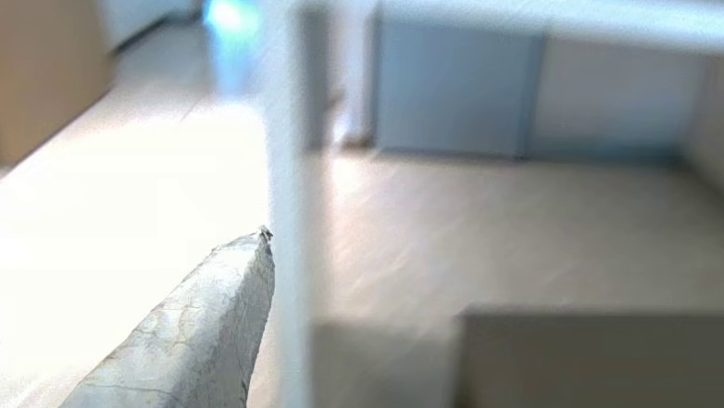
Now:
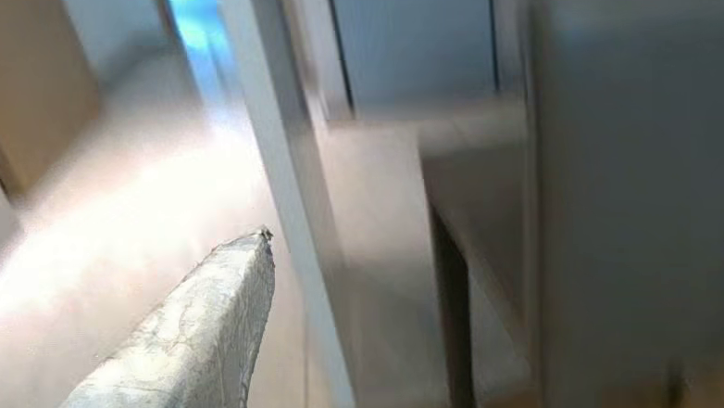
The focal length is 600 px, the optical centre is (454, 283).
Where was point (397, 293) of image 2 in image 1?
[383, 373]
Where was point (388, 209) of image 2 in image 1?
[389, 266]
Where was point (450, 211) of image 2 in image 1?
out of view
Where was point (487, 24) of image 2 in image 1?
[528, 84]
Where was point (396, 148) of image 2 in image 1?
[410, 195]
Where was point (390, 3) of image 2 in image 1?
[434, 42]
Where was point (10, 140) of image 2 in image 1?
[2, 97]
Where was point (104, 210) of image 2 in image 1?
[86, 195]
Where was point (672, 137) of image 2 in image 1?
out of view
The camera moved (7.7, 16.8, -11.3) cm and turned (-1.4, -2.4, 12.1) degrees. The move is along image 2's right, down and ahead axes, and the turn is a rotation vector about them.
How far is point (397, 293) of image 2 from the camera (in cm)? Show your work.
Same point in image 1: (383, 373)
Lens distortion: small
Without the rotation = (383, 373) rotated by (1.4, 2.4, -12.1) degrees = (427, 368)
Shift in y = 368 - 293 = 75 px
Pixels from centre = 368 - 283 = 85 px
Depth = (focal length · move down - pixels from centre · move ahead) / shift = (600 · 16.8 - 85 · (-11.3)) / 75 = (10080 - (-960.5)) / 75 = 11040.5 / 75 = 147.2 cm
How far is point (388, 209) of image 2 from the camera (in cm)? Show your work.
Same point in image 1: (389, 266)
Lens distortion: small
Without the rotation = (389, 266) rotated by (1.4, 2.4, -12.1) degrees = (410, 263)
Shift in y = 263 - 209 = 54 px
Pixels from centre = 263 - 283 = -20 px
Depth = (focal length · move down - pixels from centre · move ahead) / shift = (600 · 16.8 - (-20) · (-11.3)) / 54 = (10080 - 226) / 54 = 9854 / 54 = 182.5 cm
